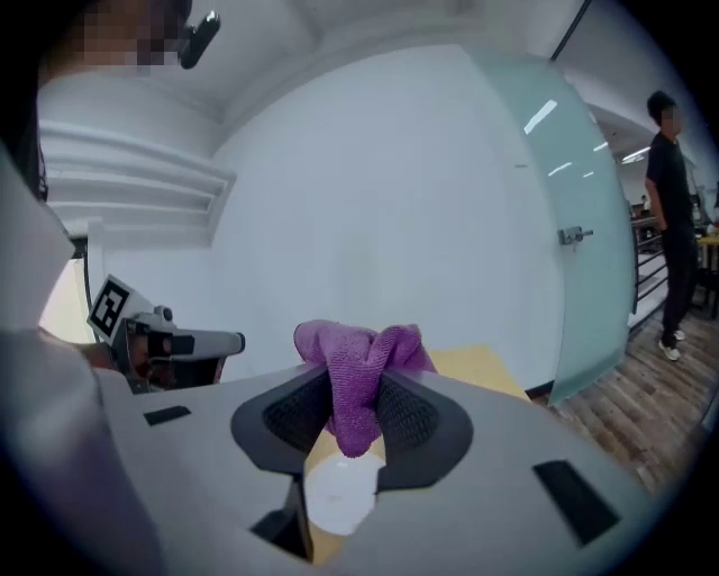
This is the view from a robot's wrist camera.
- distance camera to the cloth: 100 millimetres
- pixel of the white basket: No white basket in view
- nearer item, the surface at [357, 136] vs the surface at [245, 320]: The surface at [357, 136]
